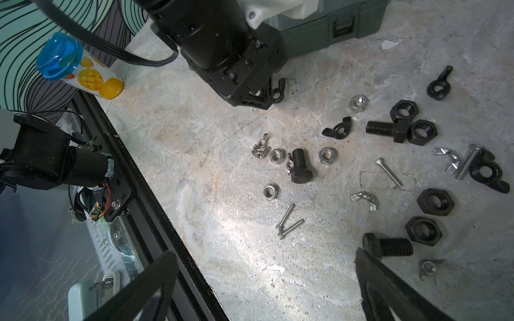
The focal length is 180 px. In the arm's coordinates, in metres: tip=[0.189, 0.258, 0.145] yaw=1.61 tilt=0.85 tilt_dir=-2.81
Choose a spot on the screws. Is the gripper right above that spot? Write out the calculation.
Screws: at (292, 227)
Where the gripper would land: (297, 242)
Gap right in the picture ~ -0.004 m
Gap up in the picture ~ 0.016 m
Picture right, in the arm's axes = (cos(yaw), sin(yaw)) = (cos(1.61), sin(1.61)) = (-0.039, 0.999)
Picture up, in the arm's axes = (-sin(yaw), cos(yaw)) = (-0.999, -0.039)
Move = gap right * picture right + gap up * picture up = -0.004 * (-0.039, 0.999) + 0.016 * (-0.999, -0.039) = (-0.016, -0.005) m
Goal = tip + move = (0.189, 0.258) + (-0.016, -0.005) = (0.173, 0.253) m
Length of the move = sqrt((-0.016)**2 + (-0.005)**2) = 0.017 m
Lined up (within 0.02 m)? 0.017 < 0.02, so yes
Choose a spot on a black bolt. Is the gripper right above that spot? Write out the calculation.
Black bolt: at (390, 248)
Where the gripper would land: (297, 242)
Gap right in the picture ~ 0.094 m
Gap up in the picture ~ -0.001 m
Picture right, in the arm's axes = (cos(yaw), sin(yaw)) = (cos(1.61), sin(1.61)) = (-0.039, 0.999)
Picture up, in the arm's axes = (-sin(yaw), cos(yaw)) = (-0.999, -0.039)
Move = gap right * picture right + gap up * picture up = 0.094 * (-0.039, 0.999) + (-0.001) * (-0.999, -0.039) = (-0.003, 0.094) m
Goal = tip + move = (0.189, 0.258) + (-0.003, 0.094) = (0.186, 0.352) m
Length of the move = sqrt((-0.003)**2 + 0.094**2) = 0.094 m
Lined up (within 0.02 m)? 0.094 >= 0.02, so no
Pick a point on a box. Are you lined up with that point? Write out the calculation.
Box: at (333, 24)
Where the gripper would land: (297, 242)
Gap right in the picture ~ 0.069 m
Gap up in the picture ~ 0.258 m
Picture right, in the arm's axes = (cos(yaw), sin(yaw)) = (cos(1.61), sin(1.61)) = (-0.039, 0.999)
Picture up, in the arm's axes = (-sin(yaw), cos(yaw)) = (-0.999, -0.039)
Move = gap right * picture right + gap up * picture up = 0.069 * (-0.039, 0.999) + 0.258 * (-0.999, -0.039) = (-0.260, 0.059) m
Goal = tip + move = (0.189, 0.258) + (-0.260, 0.059) = (-0.071, 0.317) m
Length of the move = sqrt((-0.260)**2 + 0.059**2) = 0.267 m
Lined up (within 0.02 m)? 0.267 >= 0.02, so no
